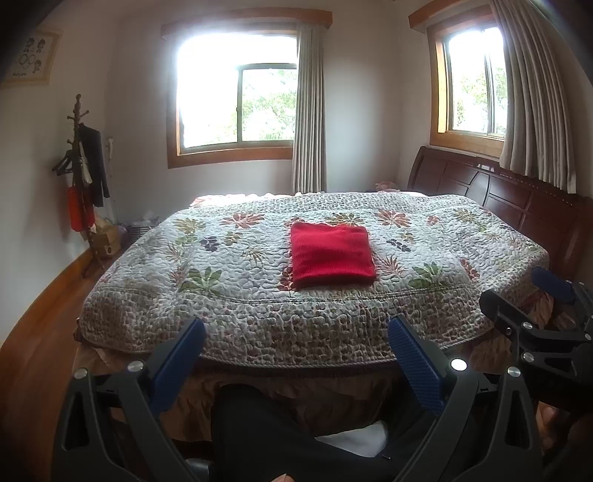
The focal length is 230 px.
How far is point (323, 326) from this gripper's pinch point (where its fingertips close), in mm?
357

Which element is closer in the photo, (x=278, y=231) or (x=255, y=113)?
(x=278, y=231)

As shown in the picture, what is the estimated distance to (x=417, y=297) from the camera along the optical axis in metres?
0.51

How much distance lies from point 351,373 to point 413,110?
267.2 centimetres

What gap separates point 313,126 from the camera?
206.5 centimetres

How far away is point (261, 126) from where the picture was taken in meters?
2.23

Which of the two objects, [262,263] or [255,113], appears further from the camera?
[255,113]

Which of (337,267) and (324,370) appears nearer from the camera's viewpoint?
(324,370)

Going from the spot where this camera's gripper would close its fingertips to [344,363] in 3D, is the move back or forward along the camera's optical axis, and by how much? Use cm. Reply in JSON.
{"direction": "forward", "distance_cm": 30.8}

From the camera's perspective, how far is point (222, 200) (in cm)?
174.0

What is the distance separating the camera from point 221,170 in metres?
2.31

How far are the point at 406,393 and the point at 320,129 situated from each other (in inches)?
90.76

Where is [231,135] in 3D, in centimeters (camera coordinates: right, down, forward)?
(-73.1, -130.4, 223.2)

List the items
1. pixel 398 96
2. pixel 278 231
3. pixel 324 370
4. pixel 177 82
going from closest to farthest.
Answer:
pixel 324 370 → pixel 278 231 → pixel 177 82 → pixel 398 96

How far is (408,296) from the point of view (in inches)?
20.10

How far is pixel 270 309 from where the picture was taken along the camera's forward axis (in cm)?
49.1

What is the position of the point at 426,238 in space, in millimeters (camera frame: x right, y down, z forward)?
(476, -48, 736)

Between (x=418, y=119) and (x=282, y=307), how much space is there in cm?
250.8

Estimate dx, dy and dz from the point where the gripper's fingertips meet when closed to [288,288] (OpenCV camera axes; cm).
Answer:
(-2.0, 5.3, 41.7)

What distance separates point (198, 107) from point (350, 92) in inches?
67.03

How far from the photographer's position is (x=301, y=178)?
2.30m

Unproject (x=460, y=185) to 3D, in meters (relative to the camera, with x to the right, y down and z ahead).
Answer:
(1.276, -0.520, 1.372)

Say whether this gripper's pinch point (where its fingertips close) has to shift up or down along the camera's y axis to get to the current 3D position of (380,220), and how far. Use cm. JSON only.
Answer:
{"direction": "up", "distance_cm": 16.0}

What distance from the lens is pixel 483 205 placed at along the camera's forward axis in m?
1.14

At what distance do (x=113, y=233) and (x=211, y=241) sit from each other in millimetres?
2256

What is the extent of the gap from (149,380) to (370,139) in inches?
108.92

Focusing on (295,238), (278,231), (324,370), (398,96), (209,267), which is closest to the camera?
(324,370)
